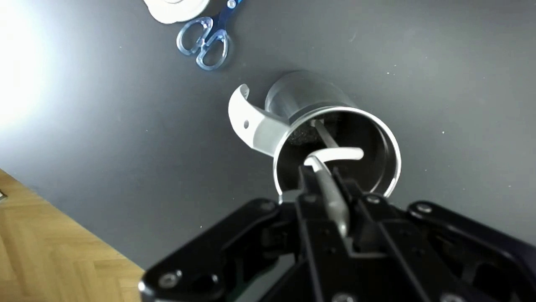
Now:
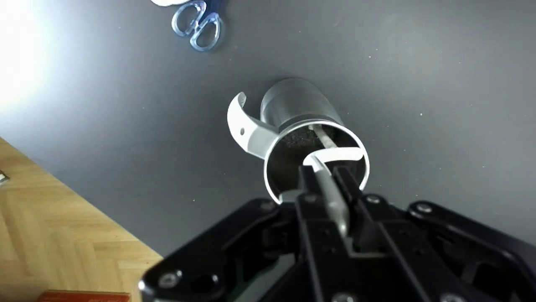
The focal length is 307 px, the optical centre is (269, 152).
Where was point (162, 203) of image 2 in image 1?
[167, 230]
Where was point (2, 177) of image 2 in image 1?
[1, 195]
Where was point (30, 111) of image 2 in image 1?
[26, 137]
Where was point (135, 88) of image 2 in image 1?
[138, 110]
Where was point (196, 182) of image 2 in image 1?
[203, 207]
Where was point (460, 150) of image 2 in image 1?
[484, 168]
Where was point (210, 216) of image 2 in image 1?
hidden
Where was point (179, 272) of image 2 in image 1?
on the gripper
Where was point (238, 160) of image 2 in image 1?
[248, 183]
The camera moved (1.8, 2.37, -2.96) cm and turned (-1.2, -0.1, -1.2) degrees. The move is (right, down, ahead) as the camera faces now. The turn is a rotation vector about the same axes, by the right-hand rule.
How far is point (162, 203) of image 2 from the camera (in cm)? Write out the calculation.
Match in image 1: (167, 230)
Lens distortion: small
With the camera's turn undone = (167, 230) rotated by (1.2, 0.1, 1.2) degrees = (167, 221)
Parallax in y = 221 - 203 = 18 px
Pixels from centre = 221 - 152 = 69 px
Depth = (focal length · move down - pixels from centre · move ahead) / parallax = (307 · 2.37 - 69 · (-2.96)) / 18 = (727.59 - (-204.24)) / 18 = 931.83 / 18 = 51.8 cm
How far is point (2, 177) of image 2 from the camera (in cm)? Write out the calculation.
Match in image 1: (1, 195)
Lens distortion: small
With the camera's turn undone = (1, 195) rotated by (1.2, 0.1, 1.2) degrees = (2, 183)
Parallax in y = 183 - 177 = 6 px, too small to triangulate
Depth by eye ≈ 129.3 cm
